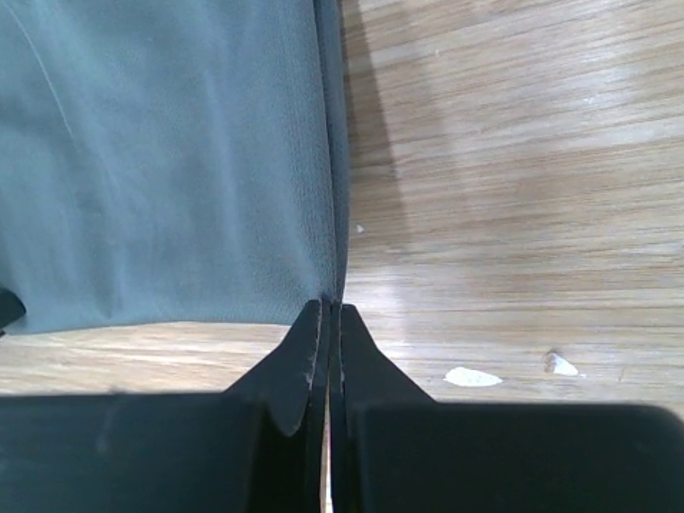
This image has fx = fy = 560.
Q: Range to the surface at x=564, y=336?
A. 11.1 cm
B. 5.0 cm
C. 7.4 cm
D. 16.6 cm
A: D.
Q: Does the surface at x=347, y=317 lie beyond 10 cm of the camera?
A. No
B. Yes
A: B.
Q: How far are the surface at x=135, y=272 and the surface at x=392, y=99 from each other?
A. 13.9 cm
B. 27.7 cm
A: A.
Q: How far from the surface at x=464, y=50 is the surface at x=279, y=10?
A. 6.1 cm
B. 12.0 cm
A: A.
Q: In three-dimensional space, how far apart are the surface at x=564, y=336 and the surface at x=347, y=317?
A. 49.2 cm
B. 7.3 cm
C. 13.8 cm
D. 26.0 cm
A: B.
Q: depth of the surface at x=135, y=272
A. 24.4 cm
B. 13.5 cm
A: A.
